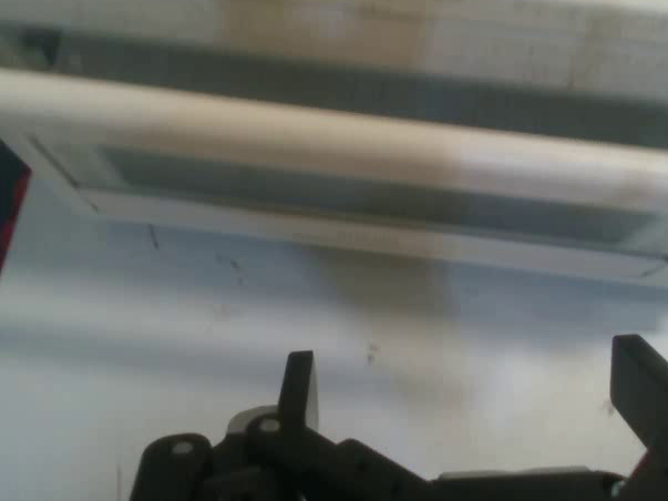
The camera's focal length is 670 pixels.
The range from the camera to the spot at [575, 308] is 51.1 cm.
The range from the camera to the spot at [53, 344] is 48.9 cm.
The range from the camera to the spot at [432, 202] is 41.4 cm.
